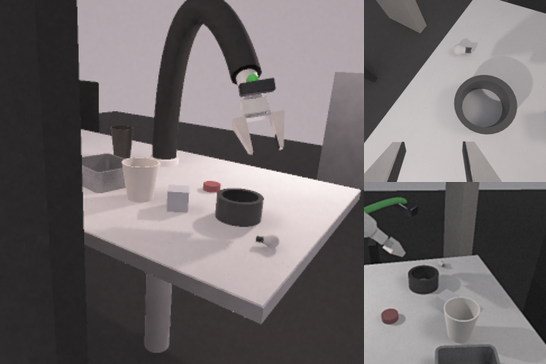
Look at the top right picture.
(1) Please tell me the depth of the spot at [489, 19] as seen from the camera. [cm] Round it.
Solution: approx. 30 centimetres
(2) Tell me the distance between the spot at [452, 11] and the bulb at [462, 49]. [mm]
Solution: approx. 1190 millimetres
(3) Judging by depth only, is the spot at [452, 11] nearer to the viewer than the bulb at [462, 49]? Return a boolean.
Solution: false
